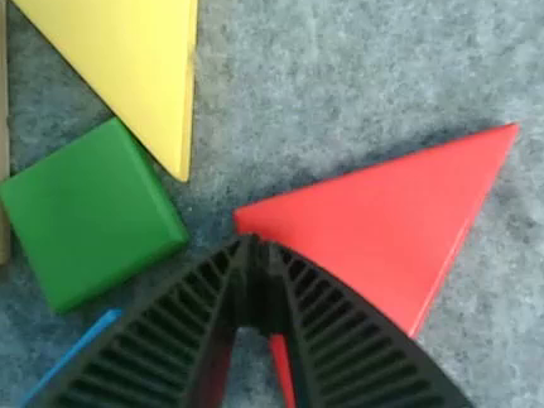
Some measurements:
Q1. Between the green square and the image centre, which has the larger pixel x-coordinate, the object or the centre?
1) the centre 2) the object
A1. 1

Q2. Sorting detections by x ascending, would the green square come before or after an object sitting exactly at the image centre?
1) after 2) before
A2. 2

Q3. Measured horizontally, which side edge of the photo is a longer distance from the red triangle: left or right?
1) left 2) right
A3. 1

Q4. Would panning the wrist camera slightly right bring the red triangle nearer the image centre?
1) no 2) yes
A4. 2

